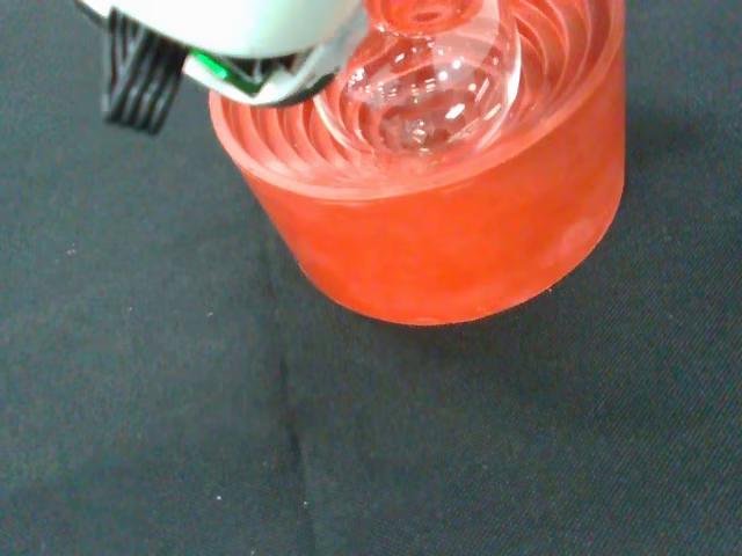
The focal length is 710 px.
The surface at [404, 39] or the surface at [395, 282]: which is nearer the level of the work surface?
the surface at [395, 282]
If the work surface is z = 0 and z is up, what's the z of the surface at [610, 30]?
0.049 m
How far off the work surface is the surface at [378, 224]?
0.041 m
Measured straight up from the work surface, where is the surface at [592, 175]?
0.026 m
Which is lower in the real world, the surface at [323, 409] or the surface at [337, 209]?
the surface at [323, 409]
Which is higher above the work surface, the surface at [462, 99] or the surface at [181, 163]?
the surface at [462, 99]
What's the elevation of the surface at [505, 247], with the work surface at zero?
0.023 m
